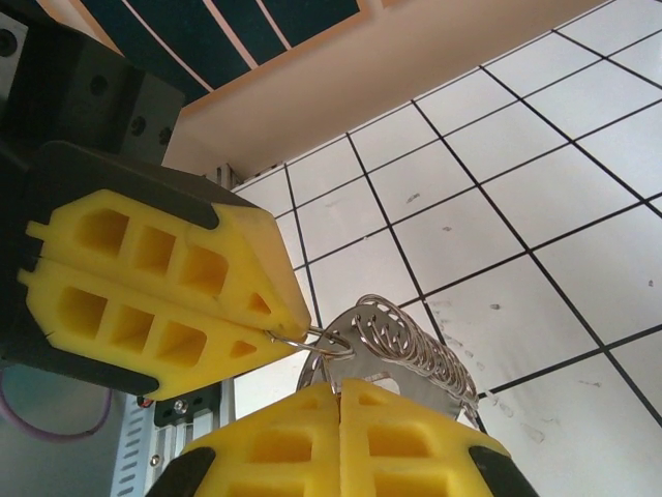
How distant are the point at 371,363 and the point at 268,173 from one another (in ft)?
1.676

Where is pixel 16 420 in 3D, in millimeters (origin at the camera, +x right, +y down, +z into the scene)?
(-241, 129, 311)

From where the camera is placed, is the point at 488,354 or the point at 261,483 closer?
the point at 261,483

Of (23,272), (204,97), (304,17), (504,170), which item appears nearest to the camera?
(23,272)

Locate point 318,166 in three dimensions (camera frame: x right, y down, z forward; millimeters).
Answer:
(-17, -119, 561)

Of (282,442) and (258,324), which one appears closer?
(282,442)

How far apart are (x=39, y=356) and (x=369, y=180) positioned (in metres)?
0.437

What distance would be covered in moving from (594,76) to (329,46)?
1.087ft

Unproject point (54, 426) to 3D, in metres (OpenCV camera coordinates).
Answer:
(-0.306, 0.191, 0.447)

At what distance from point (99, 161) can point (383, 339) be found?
9.1cm

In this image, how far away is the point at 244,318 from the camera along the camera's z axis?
9.8cm

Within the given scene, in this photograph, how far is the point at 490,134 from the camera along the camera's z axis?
0.462 meters

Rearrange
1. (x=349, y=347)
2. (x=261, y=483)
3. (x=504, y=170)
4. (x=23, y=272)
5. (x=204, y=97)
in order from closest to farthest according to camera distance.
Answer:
(x=261, y=483), (x=23, y=272), (x=349, y=347), (x=504, y=170), (x=204, y=97)

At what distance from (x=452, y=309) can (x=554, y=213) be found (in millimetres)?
129

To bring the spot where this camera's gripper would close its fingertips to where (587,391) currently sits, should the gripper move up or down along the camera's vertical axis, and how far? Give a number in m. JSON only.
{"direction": "down", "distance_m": 0.059}

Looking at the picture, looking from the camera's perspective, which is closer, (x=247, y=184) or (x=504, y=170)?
(x=504, y=170)

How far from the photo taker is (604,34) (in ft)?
1.599

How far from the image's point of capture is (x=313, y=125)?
63.8 centimetres

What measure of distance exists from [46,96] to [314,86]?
0.538m

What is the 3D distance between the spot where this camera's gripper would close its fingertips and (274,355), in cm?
2.0

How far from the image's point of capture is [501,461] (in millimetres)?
59

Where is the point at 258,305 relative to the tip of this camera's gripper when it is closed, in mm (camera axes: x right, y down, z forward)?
(-20, -21, 7)

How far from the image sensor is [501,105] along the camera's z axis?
1.593 feet

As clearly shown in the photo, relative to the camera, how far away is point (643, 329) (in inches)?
11.06

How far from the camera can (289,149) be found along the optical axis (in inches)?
26.02

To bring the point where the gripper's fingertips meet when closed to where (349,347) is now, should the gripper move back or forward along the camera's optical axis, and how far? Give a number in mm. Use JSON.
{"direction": "forward", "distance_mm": 25}

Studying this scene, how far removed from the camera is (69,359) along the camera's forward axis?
9.5cm
